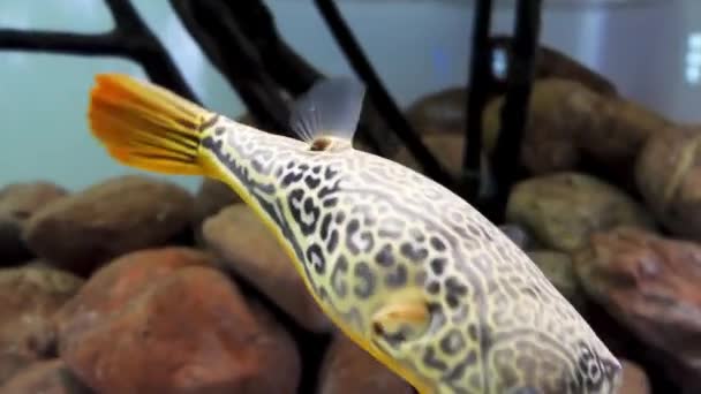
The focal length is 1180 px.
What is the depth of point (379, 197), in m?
0.413
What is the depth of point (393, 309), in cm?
39.4
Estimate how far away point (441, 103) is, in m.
0.948
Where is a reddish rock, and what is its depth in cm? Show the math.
Pixel: (108, 221)
Edge pixels: (27, 242), (191, 199)
Span in pixels = √((191 - 27)² + (242 - 199)²) = 170 px
Physical span ≈ 10.6 cm
Distance from the camera = focal length × physical span / span in pixels = 1180 × 10.6 / 170 = 73.6 cm
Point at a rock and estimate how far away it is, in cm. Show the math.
Pixel: (579, 129)
Edge pixels: (482, 120), (660, 131)
Span in pixels = √((660 - 482)² + (131 - 120)²) = 178 px
Physical span ≈ 12.9 cm
Distance from the camera = focal length × physical span / span in pixels = 1180 × 12.9 / 178 = 85.5 cm
